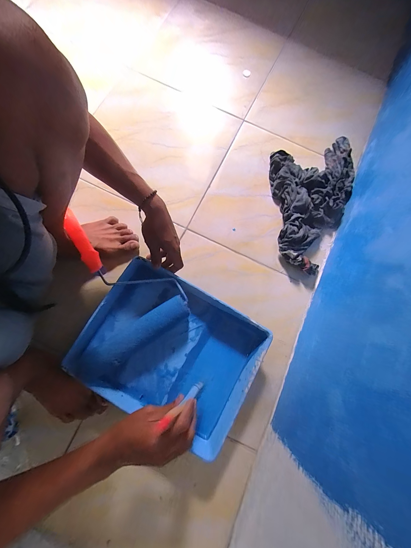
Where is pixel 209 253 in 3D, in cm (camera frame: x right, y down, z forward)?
(1.1, -5.3, 56.5)

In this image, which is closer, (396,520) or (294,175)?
(396,520)

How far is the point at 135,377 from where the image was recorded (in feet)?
1.509

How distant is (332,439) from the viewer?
31.4cm

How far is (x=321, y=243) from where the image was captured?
0.580 metres

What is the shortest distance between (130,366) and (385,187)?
67.9 cm

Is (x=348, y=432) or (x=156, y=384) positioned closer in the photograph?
(x=348, y=432)

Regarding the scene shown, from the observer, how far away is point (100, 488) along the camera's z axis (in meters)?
0.433

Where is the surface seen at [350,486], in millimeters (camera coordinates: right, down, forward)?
(176, 259, 265)

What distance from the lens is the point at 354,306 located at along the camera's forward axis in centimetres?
40.4

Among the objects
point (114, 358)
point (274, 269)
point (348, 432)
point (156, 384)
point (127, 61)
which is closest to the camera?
point (348, 432)

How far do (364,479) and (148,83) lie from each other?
4.293 ft

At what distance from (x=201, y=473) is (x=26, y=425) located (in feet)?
1.231

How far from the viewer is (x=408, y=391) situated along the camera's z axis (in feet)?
0.834

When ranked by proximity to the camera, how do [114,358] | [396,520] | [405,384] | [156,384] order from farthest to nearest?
1. [156,384]
2. [114,358]
3. [405,384]
4. [396,520]

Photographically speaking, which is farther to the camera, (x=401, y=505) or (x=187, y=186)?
(x=187, y=186)

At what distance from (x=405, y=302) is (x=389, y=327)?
4.1cm

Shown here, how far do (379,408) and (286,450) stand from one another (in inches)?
7.92

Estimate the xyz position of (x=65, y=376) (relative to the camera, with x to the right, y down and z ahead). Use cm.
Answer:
(-28.5, 20.8, 44.1)

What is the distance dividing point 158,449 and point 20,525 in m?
0.163

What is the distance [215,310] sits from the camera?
49.9 centimetres

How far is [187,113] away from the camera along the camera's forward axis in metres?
0.937

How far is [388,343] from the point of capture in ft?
0.993
